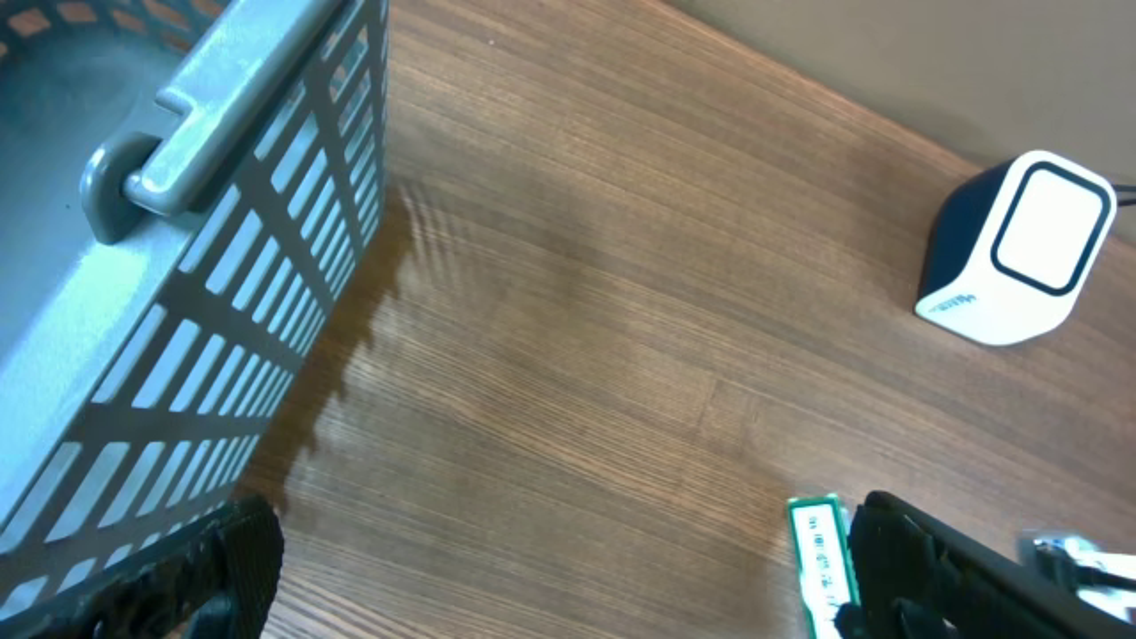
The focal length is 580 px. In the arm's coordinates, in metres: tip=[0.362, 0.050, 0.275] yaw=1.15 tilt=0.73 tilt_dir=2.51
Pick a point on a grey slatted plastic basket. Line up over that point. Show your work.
Grey slatted plastic basket: pixel (190, 158)
Going straight down, the gripper lands at: (484, 483)
Gap right in the picture ≈ -0.069 m
Gap up in the picture ≈ 0.063 m
Picture right, in the arm's axes = (cos(yaw), sin(yaw)) = (cos(1.15), sin(1.15)) = (0.408, 0.913)
Picture up, in the arm's axes = (-sin(yaw), cos(yaw)) = (-0.913, 0.408)
Move = gap right × picture right + gap up × picture up = -0.069 × (0.408, 0.913) + 0.063 × (-0.913, 0.408) = (-0.086, -0.037) m
New position = tip + move = (0.362, 0.050) + (-0.086, -0.037) = (0.276, 0.013) m
Length of the move = √((-0.086)² + (-0.037)²) = 0.094 m
Lined up before the move (within 0.02 m)? 0.094 ≥ 0.02, so no
